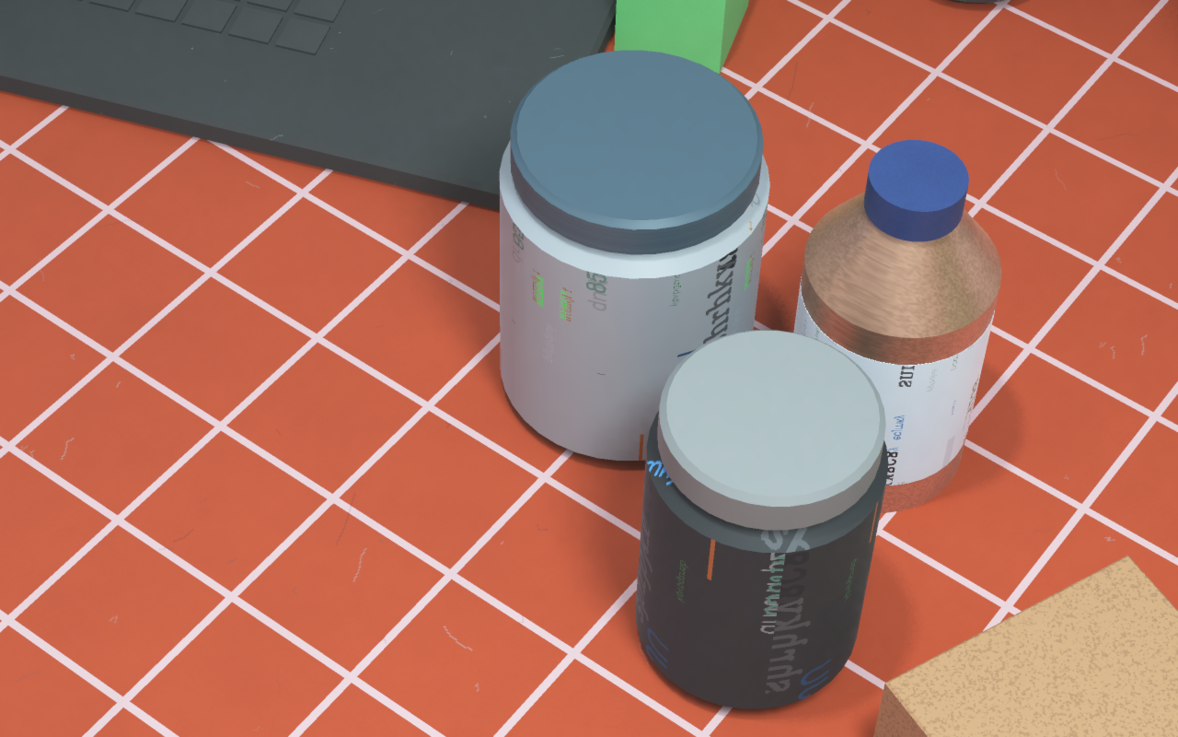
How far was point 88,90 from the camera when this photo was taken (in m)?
0.925

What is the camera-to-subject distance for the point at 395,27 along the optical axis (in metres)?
0.951

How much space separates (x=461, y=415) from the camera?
0.845 m

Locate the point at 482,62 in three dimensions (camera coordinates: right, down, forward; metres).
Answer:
(-0.040, -0.115, 0.940)

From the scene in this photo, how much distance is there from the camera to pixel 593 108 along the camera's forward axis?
30.58 inches

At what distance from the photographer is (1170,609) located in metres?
0.748

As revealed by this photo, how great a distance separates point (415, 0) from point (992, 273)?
0.294 metres

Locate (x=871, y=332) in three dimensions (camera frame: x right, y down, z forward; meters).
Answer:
(0.086, -0.011, 0.757)

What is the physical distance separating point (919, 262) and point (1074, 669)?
0.422 ft

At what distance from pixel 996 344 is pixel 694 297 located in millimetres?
149

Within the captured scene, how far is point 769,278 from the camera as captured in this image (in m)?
0.889

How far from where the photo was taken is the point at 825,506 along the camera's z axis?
69.7 cm

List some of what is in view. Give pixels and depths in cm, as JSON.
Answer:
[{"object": "bottle", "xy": [907, 307], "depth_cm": 75.3}]

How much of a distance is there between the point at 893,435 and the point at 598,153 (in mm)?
130

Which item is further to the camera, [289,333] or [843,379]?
[289,333]

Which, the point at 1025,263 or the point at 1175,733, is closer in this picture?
the point at 1175,733

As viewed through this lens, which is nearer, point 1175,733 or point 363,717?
point 1175,733

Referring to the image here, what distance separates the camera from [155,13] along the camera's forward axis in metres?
0.951
